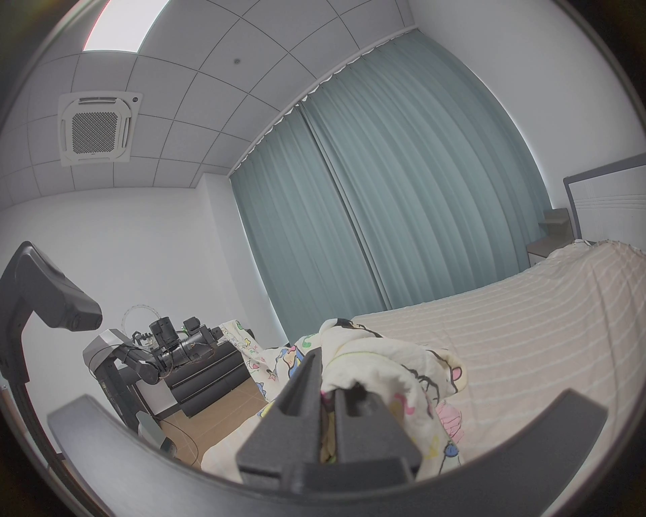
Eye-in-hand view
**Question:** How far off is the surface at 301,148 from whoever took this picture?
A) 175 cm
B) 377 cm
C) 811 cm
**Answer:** A)

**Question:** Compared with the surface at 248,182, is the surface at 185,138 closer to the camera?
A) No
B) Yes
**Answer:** B)

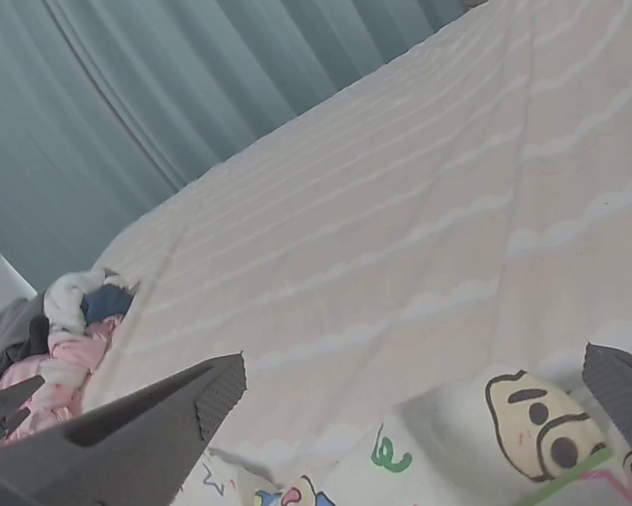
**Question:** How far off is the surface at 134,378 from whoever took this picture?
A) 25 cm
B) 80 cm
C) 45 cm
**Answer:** C)

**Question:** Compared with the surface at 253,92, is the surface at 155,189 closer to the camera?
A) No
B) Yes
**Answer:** A)

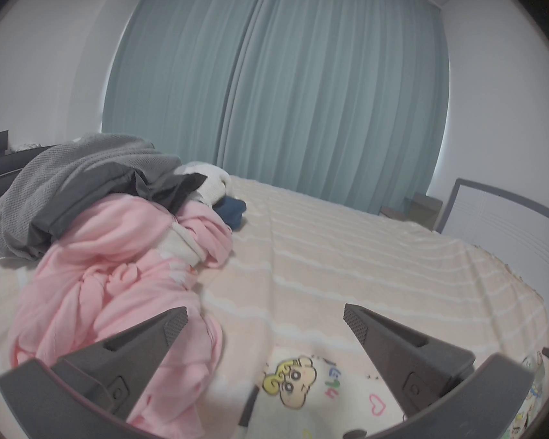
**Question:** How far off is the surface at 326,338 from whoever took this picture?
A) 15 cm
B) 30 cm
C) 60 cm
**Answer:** A)

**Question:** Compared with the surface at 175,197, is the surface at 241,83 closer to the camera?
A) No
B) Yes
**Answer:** A)

